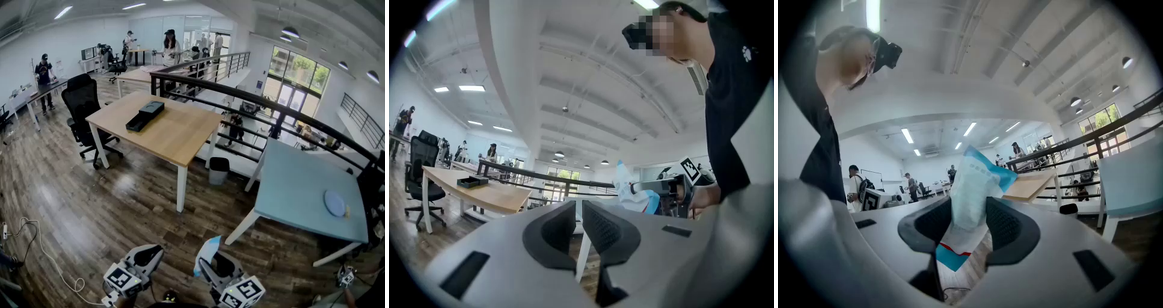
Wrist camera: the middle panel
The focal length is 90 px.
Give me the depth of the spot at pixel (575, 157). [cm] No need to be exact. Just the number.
728

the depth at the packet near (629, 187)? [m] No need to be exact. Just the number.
0.16

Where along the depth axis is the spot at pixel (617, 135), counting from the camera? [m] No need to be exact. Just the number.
4.96

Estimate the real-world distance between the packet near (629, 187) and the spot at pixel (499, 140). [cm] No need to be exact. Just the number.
761

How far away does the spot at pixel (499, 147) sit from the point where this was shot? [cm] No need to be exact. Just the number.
500

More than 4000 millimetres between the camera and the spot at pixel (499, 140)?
yes

